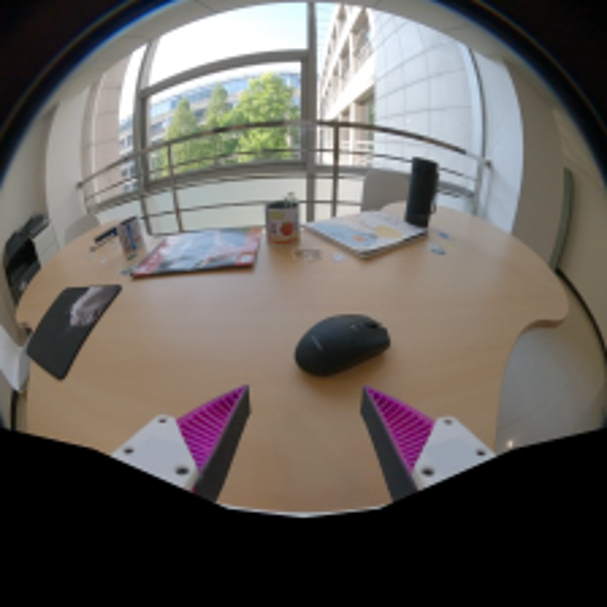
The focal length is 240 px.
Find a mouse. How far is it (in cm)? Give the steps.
Position in the image: (334, 345)
Opposite edges: (327, 317), (351, 366)
Span in pixels = √((351 − 327)² + (366 − 317)²) = 55 px
Physical span ≈ 5.8 cm
Depth = focal length × physical span ÷ span in pixels = 240 × 5.8 ÷ 55 = 25.3 cm
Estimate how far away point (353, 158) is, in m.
1.511
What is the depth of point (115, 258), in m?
0.488
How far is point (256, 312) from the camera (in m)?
0.321
